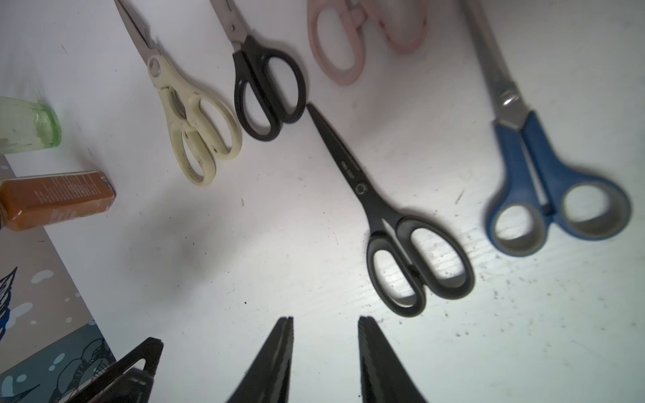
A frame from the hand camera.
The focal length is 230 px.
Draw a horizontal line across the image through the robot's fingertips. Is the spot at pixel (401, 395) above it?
no
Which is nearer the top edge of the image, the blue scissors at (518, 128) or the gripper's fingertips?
the blue scissors at (518, 128)
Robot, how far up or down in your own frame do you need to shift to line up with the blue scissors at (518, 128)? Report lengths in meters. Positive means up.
+0.064
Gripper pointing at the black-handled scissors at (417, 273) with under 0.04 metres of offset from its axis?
no
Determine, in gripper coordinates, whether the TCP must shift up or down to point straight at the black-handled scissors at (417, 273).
down
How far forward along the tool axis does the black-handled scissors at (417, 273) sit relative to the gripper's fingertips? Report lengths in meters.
0.069
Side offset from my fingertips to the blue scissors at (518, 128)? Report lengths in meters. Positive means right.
+0.116
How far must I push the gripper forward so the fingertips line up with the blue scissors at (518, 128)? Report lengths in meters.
0.076
